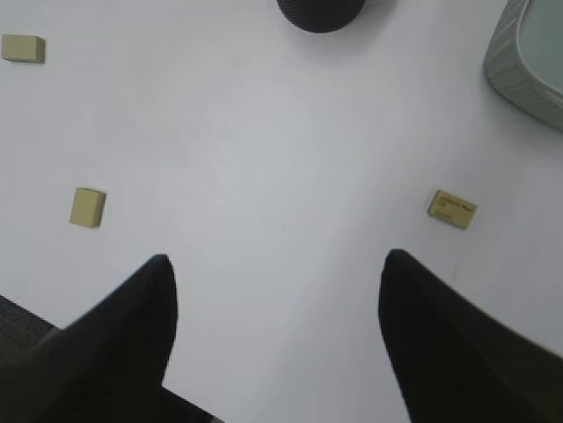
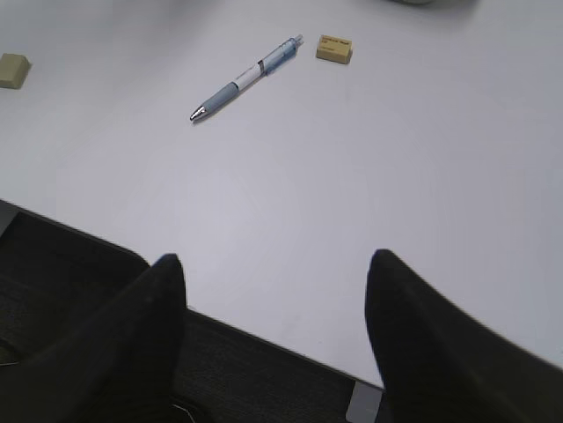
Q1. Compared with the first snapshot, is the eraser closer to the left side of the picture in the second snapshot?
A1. Yes.

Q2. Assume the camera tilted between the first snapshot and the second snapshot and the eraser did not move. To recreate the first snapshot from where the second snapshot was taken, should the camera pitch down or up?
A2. Up.

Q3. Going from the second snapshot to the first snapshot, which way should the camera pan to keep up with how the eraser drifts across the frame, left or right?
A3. Right.

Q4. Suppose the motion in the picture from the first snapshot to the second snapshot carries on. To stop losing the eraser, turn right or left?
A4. Left.

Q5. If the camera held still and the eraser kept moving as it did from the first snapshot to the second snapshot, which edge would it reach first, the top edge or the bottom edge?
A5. The top edge.

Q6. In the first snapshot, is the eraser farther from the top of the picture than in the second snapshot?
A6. Yes.

